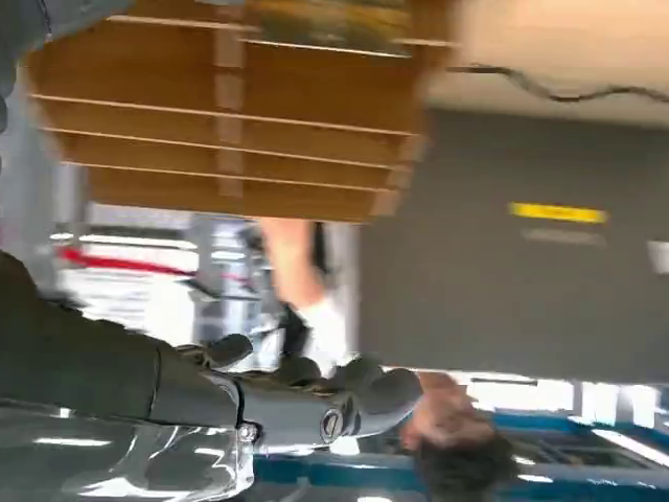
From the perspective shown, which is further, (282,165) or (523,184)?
(523,184)

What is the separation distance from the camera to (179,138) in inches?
9.65

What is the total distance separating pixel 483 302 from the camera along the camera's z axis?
367 mm

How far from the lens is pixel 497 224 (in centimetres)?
39.2

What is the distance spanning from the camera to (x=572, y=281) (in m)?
0.382

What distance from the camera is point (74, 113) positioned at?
237 mm

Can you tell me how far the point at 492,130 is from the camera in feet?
1.392

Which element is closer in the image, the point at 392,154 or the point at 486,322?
the point at 392,154

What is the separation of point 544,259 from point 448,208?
88mm

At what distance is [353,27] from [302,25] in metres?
0.018

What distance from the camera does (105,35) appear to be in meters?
0.226

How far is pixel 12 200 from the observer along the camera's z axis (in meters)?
1.181

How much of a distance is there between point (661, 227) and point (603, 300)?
3.74 inches

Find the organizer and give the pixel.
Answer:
[227,116]

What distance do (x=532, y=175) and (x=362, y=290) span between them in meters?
0.190

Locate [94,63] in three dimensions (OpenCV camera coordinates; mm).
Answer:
(-122, -96, 222)

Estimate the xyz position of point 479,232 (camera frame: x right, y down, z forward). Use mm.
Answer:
(120, -15, 388)
